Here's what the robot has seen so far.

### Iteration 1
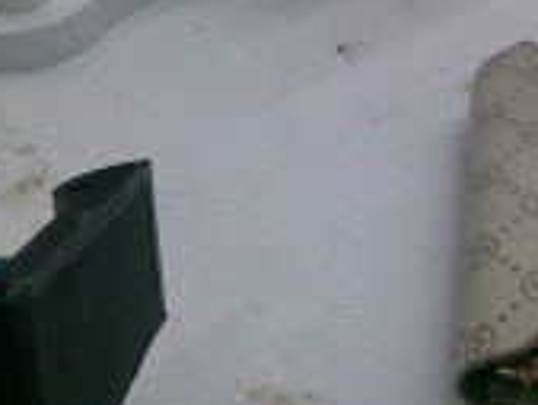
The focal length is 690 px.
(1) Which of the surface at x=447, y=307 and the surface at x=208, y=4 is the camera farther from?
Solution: the surface at x=208, y=4
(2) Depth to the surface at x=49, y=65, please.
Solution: 263mm

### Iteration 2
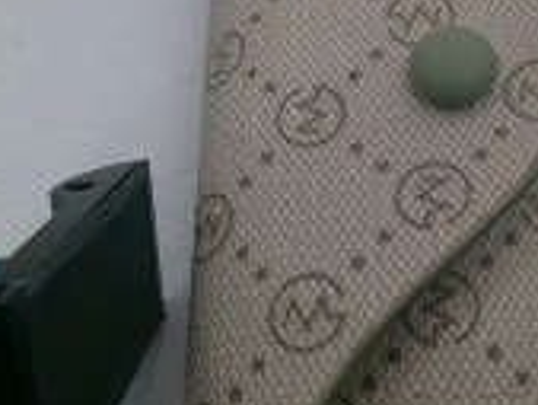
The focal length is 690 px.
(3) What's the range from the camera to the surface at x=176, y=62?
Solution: 125mm
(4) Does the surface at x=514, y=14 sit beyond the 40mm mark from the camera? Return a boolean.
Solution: true
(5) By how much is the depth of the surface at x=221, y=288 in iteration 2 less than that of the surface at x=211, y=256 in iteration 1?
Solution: 110mm
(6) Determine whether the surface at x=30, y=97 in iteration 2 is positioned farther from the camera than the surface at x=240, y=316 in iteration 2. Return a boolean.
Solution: true
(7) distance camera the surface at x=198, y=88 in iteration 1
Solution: 247mm
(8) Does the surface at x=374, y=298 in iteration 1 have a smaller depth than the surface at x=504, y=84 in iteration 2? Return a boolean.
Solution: false
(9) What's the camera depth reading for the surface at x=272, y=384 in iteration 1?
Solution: 162mm
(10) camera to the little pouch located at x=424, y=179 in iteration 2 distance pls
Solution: 77mm
